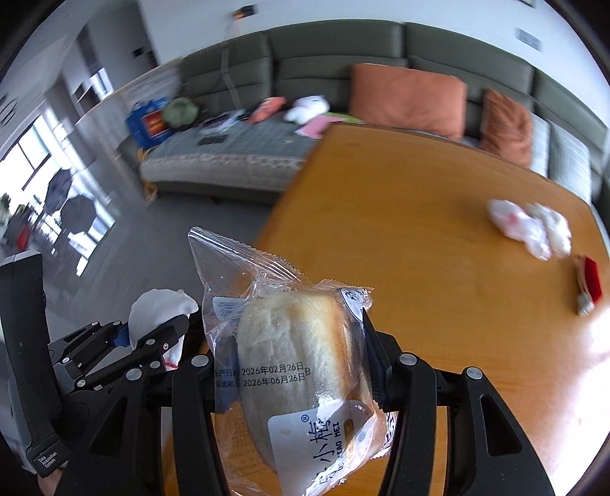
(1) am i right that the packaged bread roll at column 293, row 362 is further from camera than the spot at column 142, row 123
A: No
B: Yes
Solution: A
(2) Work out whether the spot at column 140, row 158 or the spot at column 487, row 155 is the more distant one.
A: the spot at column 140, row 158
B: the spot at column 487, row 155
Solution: A
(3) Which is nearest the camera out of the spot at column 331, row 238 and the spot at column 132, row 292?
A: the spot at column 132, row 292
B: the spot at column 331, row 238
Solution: B
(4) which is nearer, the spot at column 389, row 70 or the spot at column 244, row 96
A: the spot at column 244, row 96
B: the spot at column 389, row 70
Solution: B
